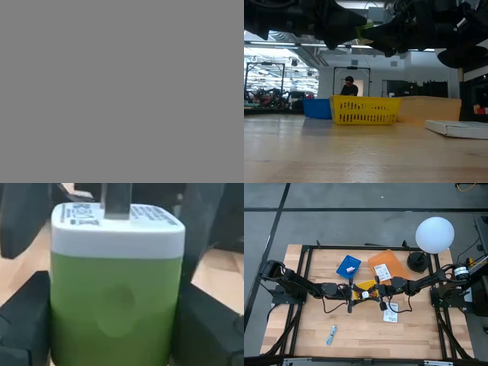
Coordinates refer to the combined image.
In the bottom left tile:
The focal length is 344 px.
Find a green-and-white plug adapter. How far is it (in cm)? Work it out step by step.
Pixel: (116, 291)
Opposite edges: (51, 258), (181, 261)
Size in pixels = √((181 - 51)² + (261 - 258)²) = 130 px
Physical size ≈ 3.0 cm
Distance from the camera = focal length × physical size / size in pixels = 344 × 3.0 / 130 = 7.9 cm
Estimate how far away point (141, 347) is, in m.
0.08
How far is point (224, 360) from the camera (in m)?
0.07
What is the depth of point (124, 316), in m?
0.08
